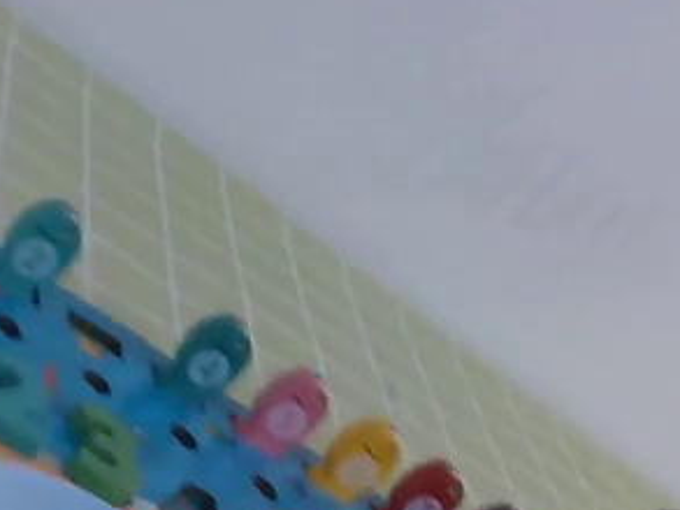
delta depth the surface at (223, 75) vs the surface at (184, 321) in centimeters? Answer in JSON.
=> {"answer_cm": 20.2}
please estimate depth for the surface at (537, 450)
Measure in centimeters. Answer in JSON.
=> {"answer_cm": 82.3}
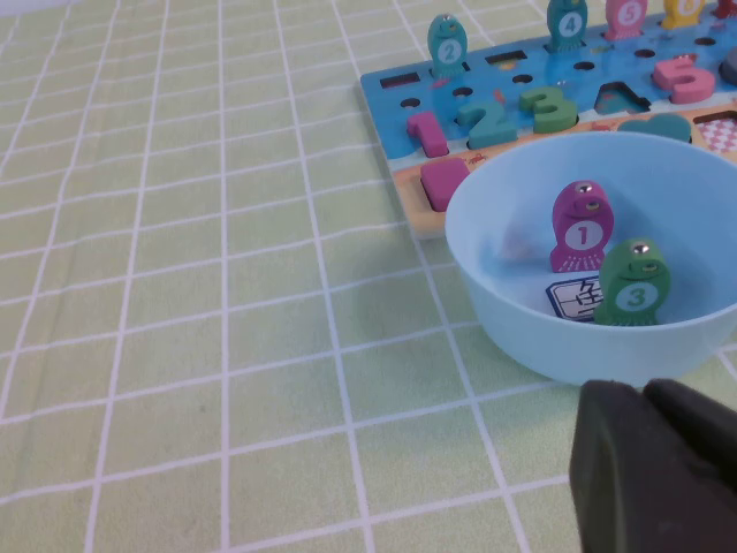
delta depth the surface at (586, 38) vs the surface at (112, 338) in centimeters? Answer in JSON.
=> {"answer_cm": 14.3}
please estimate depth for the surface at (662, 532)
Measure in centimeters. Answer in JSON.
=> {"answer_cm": 6.7}
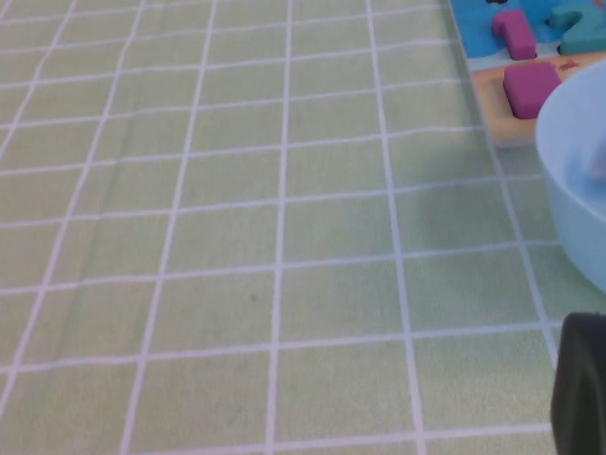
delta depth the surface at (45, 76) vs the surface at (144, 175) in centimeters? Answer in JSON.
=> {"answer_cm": 8.4}
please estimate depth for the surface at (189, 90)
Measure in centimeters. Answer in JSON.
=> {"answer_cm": 41.0}
